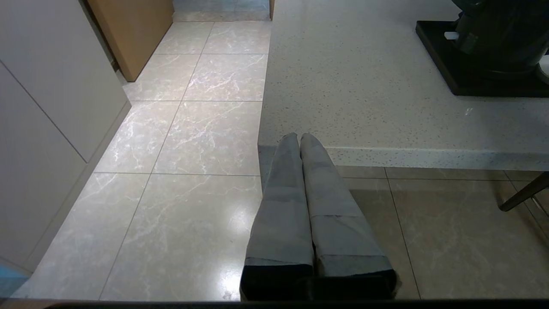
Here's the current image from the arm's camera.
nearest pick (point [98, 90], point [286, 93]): point [286, 93]
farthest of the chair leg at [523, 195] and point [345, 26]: chair leg at [523, 195]
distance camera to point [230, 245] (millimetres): 1157
